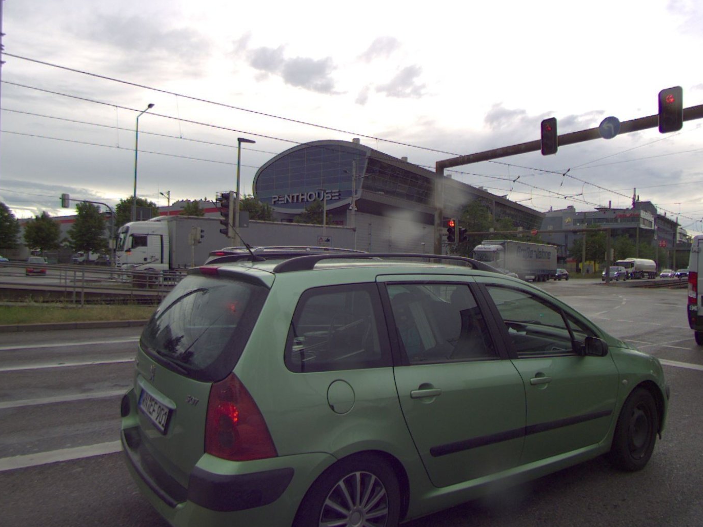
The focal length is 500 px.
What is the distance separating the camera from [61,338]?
8.04 m

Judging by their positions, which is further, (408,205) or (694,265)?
(408,205)

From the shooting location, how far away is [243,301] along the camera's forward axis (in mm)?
2230

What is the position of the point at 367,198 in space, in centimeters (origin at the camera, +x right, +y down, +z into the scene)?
(218, -868, 7021)

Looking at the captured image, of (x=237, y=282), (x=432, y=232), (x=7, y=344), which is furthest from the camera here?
(x=432, y=232)

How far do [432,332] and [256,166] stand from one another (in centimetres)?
7721

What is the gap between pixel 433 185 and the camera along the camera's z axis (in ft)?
65.6

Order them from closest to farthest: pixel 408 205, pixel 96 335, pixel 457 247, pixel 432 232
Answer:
pixel 96 335 < pixel 432 232 < pixel 457 247 < pixel 408 205

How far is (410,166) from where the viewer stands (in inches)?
3013

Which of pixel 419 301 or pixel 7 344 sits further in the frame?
pixel 7 344

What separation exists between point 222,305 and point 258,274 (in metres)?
0.24

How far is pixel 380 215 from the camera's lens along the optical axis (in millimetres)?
80023

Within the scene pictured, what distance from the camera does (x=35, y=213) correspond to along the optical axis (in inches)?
2878

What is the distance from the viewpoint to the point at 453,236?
1938cm

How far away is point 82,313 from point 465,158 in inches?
548

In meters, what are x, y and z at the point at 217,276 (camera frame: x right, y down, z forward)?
(-0.60, 0.06, 2.21)

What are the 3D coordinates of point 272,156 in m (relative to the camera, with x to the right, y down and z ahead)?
(-12.04, -15.55, 75.71)

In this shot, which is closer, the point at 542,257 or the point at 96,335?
the point at 96,335

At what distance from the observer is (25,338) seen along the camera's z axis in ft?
25.9

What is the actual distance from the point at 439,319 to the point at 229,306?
1.35 m

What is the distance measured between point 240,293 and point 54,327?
8.50 meters

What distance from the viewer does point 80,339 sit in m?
8.00

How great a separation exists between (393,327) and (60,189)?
40.3 metres
